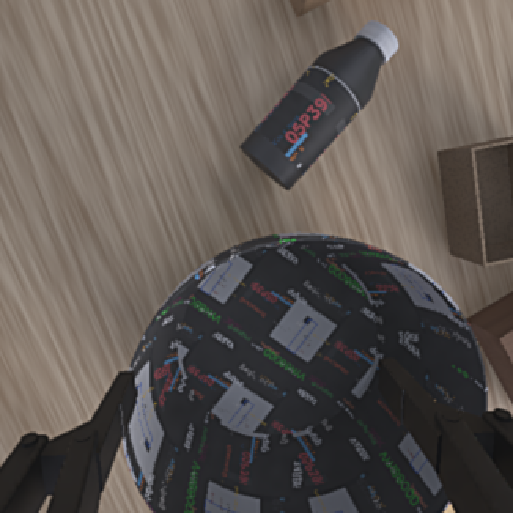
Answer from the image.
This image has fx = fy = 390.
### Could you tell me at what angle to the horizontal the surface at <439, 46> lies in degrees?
0

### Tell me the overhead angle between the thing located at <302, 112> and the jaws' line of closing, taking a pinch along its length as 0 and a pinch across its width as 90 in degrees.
46

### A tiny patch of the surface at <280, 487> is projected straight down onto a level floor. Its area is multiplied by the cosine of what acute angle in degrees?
75

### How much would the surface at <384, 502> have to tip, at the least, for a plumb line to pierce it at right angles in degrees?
83

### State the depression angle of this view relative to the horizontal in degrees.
76

